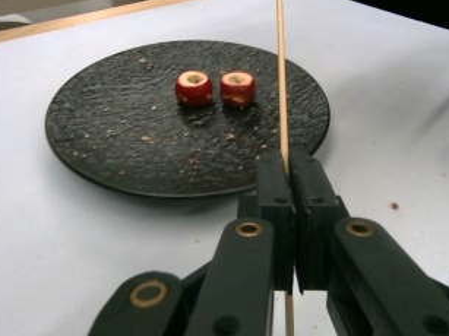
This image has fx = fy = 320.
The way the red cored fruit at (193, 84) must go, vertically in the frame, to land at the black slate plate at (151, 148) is down.
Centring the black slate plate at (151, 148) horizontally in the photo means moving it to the right.
